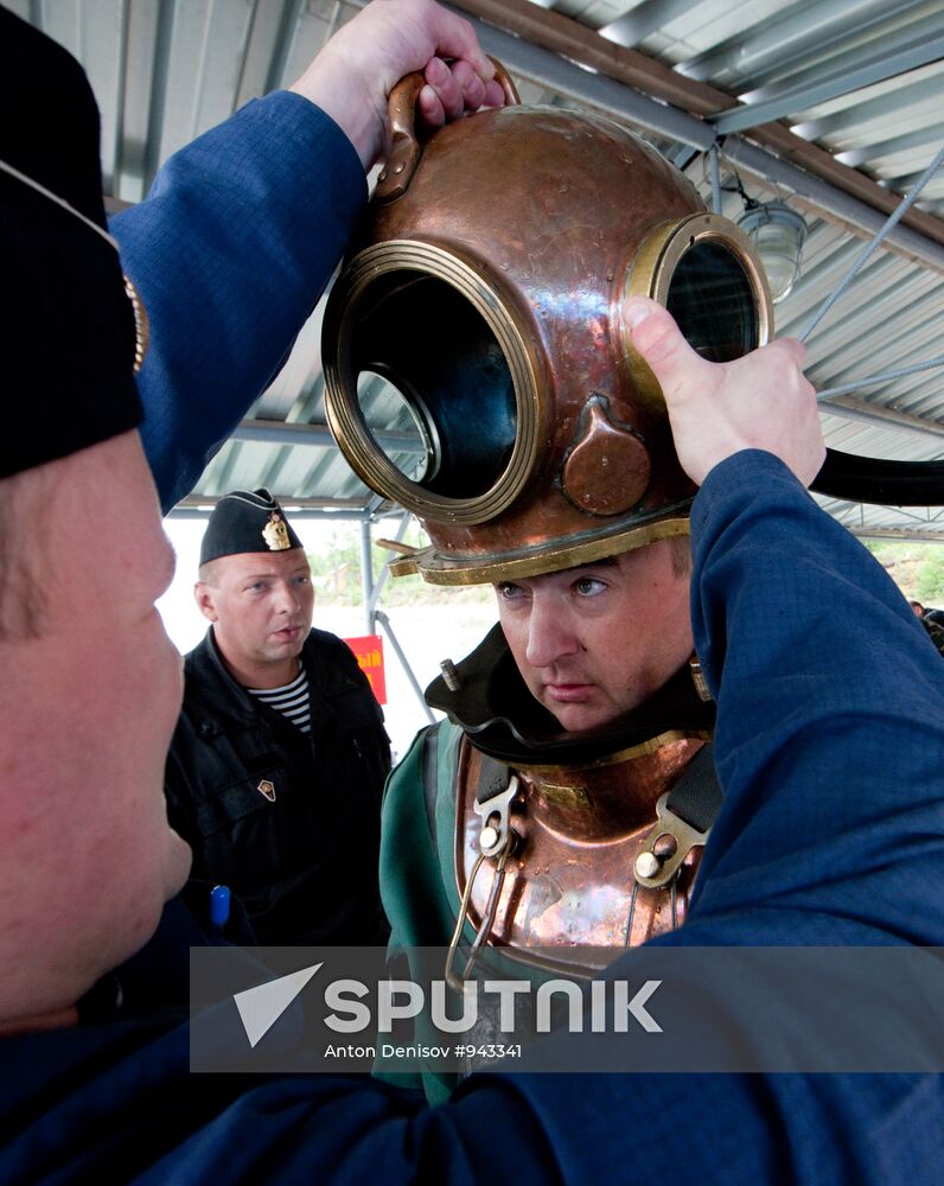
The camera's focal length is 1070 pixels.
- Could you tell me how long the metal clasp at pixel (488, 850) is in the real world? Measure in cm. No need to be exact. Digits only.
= 19
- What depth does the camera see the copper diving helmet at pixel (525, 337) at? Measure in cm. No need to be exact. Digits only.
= 75
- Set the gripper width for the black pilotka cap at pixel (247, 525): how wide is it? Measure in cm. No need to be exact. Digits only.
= 14
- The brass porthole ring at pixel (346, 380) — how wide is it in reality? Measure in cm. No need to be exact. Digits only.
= 22
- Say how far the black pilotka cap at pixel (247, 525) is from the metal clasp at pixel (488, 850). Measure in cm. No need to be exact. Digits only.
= 103
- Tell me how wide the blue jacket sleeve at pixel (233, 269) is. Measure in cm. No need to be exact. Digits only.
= 15
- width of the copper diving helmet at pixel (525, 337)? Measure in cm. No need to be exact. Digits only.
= 35
